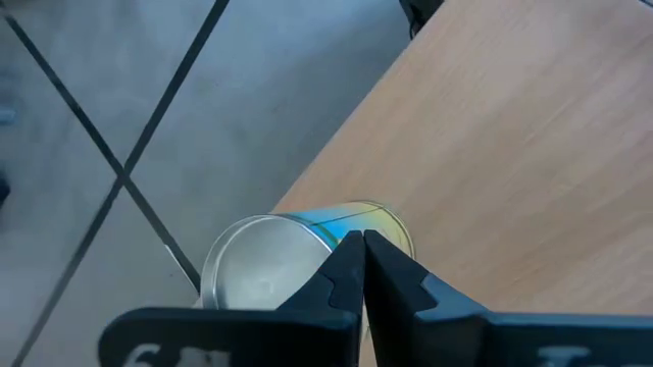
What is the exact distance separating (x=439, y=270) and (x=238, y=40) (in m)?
1.588

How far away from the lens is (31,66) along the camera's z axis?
91.88 inches

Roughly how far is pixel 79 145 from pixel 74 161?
0.116 metres

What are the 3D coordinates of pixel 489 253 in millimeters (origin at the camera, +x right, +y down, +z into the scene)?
(86, 36, 177)

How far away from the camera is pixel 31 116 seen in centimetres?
235.4

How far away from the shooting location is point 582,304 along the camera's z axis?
0.525 ft

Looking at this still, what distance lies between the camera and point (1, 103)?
252.5 cm

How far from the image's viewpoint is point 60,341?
2.287 meters

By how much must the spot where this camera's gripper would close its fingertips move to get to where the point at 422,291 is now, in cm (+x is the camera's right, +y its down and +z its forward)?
(0.9, 0.2, -4.4)

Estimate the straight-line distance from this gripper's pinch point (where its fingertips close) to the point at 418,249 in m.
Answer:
0.095

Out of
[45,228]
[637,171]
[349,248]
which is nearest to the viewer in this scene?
[349,248]

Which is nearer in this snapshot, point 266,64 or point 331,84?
point 331,84

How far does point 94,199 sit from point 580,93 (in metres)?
2.492

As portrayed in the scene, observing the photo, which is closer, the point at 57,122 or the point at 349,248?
the point at 349,248

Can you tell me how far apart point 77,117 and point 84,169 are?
0.341 meters

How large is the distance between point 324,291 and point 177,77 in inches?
75.16

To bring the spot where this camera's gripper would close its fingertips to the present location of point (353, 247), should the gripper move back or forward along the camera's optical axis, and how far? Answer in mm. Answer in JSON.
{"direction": "back", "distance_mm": 20}

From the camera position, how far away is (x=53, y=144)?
224.3 centimetres

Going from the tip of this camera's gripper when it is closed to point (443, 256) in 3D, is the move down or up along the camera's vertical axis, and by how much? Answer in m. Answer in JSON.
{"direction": "down", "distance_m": 0.020}

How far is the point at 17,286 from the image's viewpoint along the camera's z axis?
2.533 m

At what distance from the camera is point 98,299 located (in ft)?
6.784

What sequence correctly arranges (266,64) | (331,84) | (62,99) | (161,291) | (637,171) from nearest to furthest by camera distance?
(637,171) < (331,84) < (266,64) < (161,291) < (62,99)

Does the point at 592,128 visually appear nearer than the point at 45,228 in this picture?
Yes

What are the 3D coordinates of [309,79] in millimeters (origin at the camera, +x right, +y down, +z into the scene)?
(-81, -443, 1352)

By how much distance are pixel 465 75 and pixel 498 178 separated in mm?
59

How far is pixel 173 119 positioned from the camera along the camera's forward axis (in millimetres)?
1717

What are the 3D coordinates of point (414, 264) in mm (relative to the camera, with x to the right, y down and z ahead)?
(20, 18, 79)
